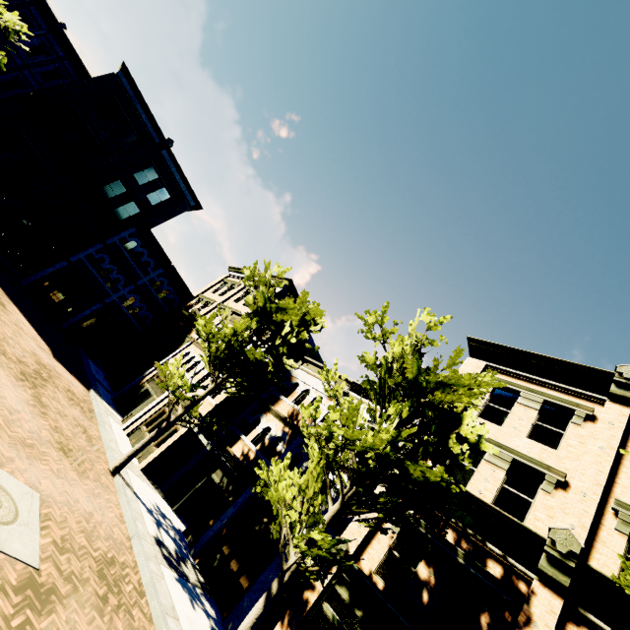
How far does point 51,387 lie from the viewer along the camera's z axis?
12578 millimetres

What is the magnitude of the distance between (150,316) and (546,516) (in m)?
30.2

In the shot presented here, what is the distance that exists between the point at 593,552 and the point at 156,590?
11772mm

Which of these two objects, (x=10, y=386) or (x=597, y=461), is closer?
(x=10, y=386)

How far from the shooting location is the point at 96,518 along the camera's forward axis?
8.25 meters

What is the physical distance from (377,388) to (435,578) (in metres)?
5.89

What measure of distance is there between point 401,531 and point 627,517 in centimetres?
649

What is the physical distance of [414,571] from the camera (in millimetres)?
9906

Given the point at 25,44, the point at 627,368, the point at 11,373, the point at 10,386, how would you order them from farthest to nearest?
the point at 25,44 > the point at 627,368 > the point at 11,373 > the point at 10,386

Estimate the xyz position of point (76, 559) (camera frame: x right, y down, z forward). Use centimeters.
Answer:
(-483, 494, 637)

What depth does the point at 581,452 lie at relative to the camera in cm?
1078

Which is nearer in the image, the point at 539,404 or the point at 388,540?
the point at 388,540

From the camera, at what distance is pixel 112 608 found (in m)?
6.25

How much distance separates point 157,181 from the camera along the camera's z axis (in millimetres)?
27828

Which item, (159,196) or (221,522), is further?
(159,196)

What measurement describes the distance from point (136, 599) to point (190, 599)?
2703 mm

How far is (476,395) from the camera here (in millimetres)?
8469

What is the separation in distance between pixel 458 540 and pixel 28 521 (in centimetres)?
1132

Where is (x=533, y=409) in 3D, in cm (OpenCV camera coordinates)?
(869, 375, 1255)

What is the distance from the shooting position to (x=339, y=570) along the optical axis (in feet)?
33.9

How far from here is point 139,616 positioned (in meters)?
6.80

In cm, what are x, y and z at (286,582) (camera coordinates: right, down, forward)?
(-68, 643, 758)

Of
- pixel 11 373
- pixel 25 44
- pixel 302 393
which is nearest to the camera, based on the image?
pixel 11 373
